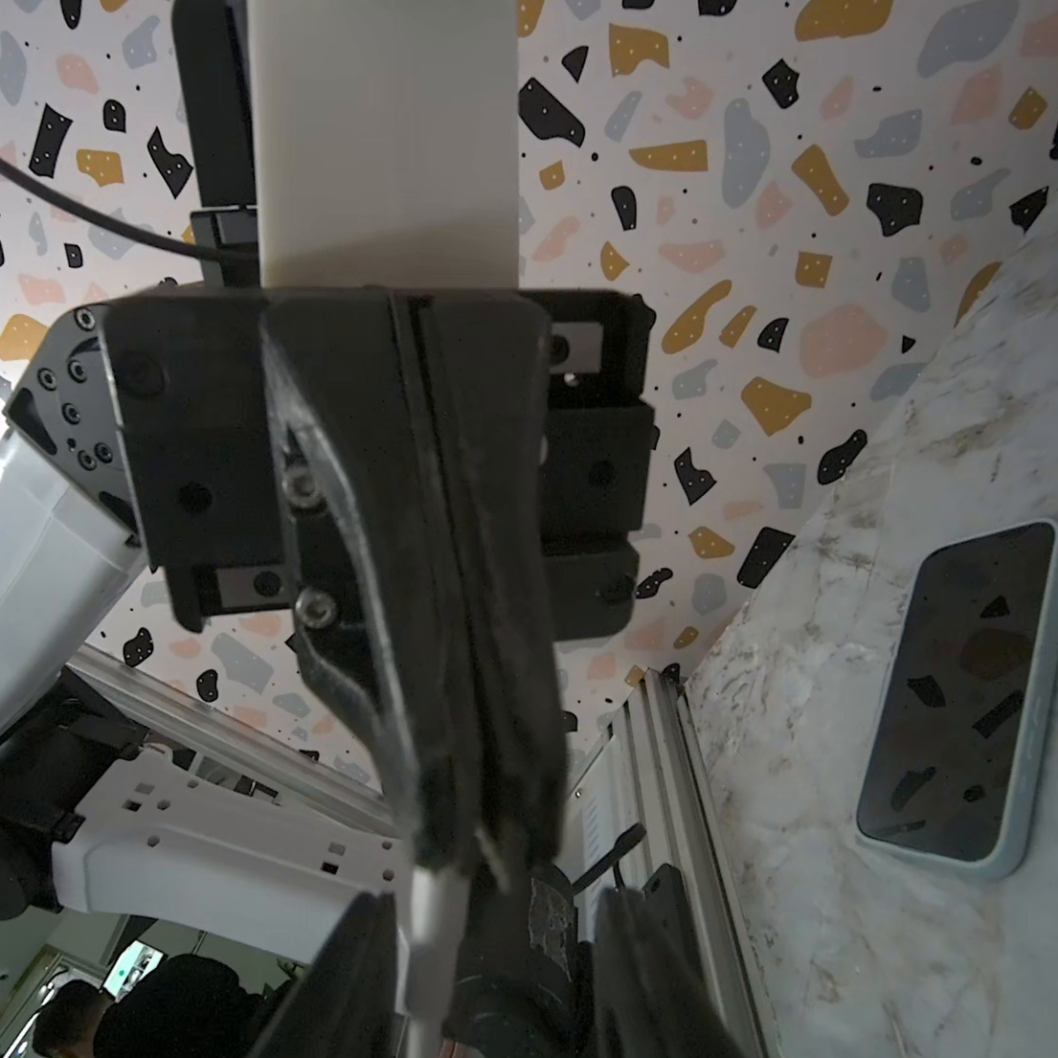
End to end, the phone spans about 15 centimetres.
